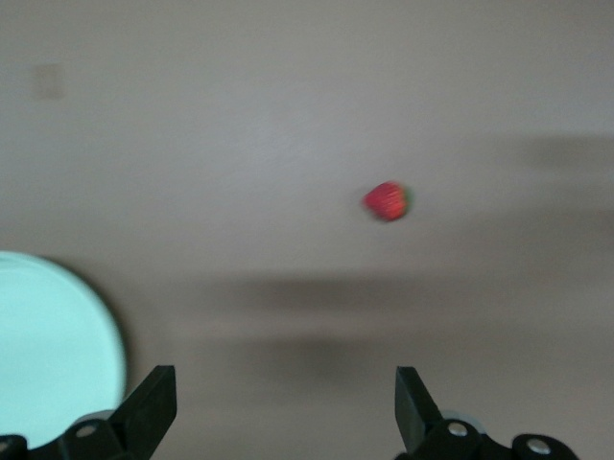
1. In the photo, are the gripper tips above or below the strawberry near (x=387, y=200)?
below
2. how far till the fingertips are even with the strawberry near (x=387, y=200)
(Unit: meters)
0.149m
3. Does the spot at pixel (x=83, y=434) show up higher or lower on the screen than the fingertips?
lower
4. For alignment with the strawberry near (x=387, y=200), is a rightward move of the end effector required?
yes
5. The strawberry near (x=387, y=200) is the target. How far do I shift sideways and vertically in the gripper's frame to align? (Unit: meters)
right by 0.073m, then up by 0.077m
